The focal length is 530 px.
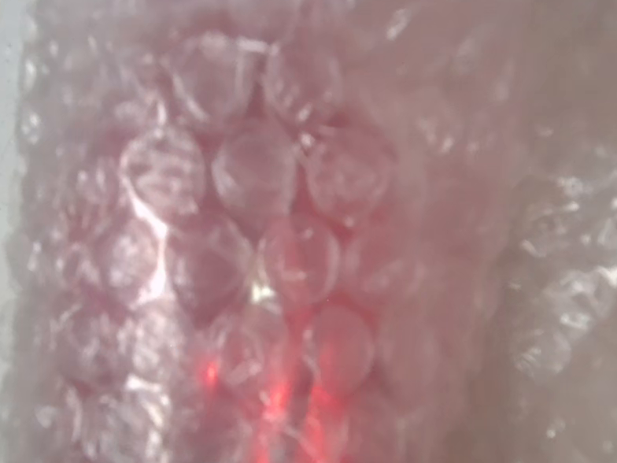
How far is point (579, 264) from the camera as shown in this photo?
0.367ft

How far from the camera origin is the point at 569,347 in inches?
4.32

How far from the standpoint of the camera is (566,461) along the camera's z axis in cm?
10.7

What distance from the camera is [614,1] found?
11.8cm

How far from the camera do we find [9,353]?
0.418 feet
